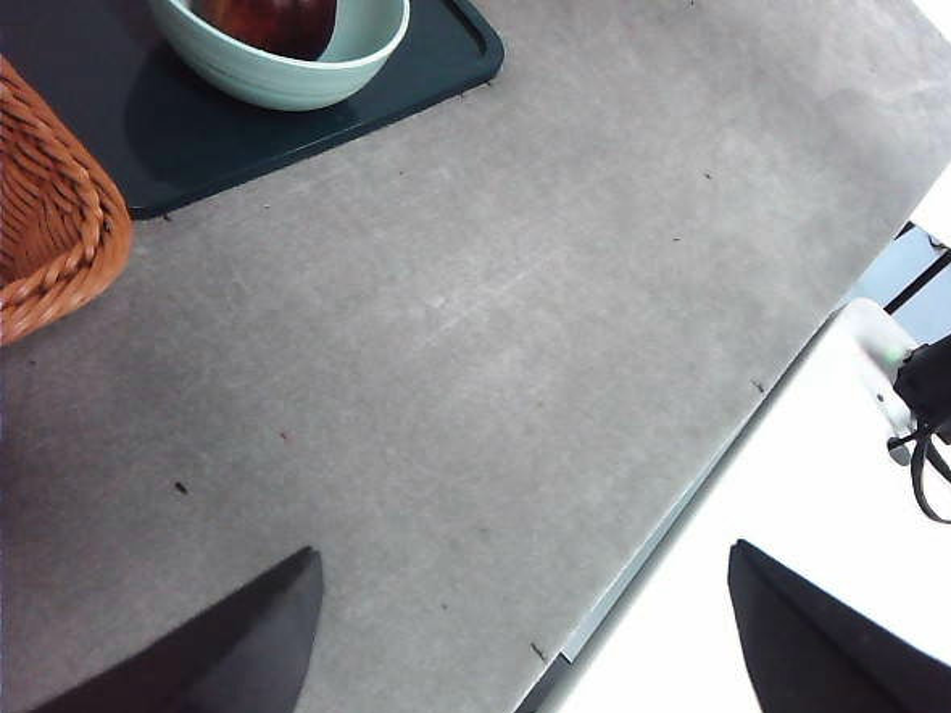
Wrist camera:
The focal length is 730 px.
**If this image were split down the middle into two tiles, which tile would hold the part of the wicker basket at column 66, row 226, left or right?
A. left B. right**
A.

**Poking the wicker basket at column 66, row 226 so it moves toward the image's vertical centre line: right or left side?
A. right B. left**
B.

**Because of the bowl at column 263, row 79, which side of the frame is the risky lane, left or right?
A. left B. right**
A.

